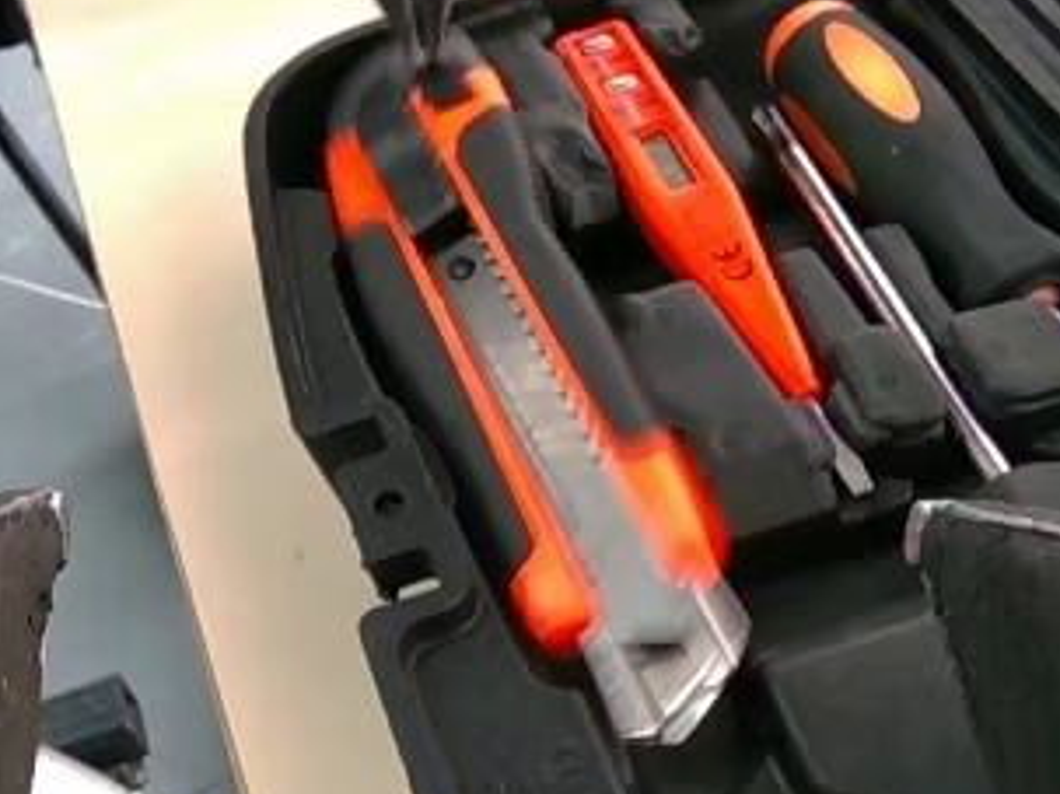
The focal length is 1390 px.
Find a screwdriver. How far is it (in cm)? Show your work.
Location: (683, 197)
Opposite edges: (652, 241), (739, 197)
Apparent span = sqrt((739 - 652)**2 + (241 - 197)**2) = 97 px
True span ~ 1.7 cm
Distance from the camera = focal length * true span / apparent span = 1390 * 1.7 / 97 = 24.4 cm
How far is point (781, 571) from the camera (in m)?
0.211
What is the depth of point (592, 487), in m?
0.211
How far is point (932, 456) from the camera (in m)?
0.211
